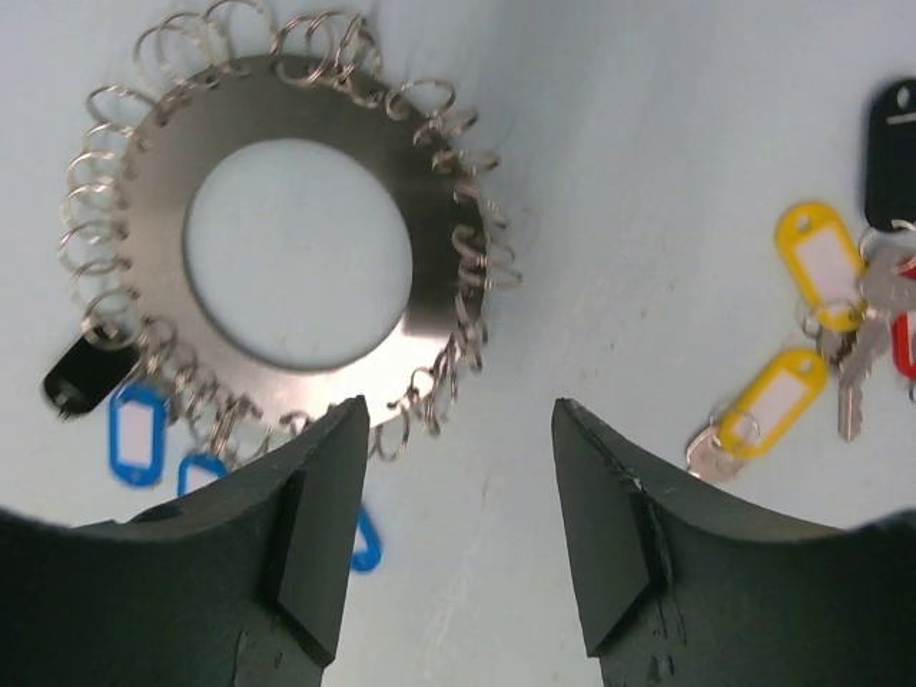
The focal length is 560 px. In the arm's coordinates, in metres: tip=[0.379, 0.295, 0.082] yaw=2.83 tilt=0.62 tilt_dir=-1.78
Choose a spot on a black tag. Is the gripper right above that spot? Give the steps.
Black tag: at (895, 136)
Spot straight below the gripper: (475, 343)
Offset right in the picture ≈ 0.137 m
Offset up in the picture ≈ 0.073 m
Picture right, in the arm's axes = (cos(yaw), sin(yaw)) = (cos(2.83), sin(2.83)) = (-0.952, 0.307)
Picture up, in the arm's axes = (-sin(yaw), cos(yaw)) = (-0.307, -0.952)
Move = offset right × picture right + offset up × picture up = 0.137 × (-0.952, 0.307) + 0.073 × (-0.307, -0.952) = (-0.153, -0.027) m
Target = tip + move = (0.379, 0.295) + (-0.153, -0.027) = (0.226, 0.268) m
Distance to move = √((-0.153)² + (-0.027)²) = 0.155 m
Lined up (within 0.02 m)? 0.155 ≥ 0.02, so no
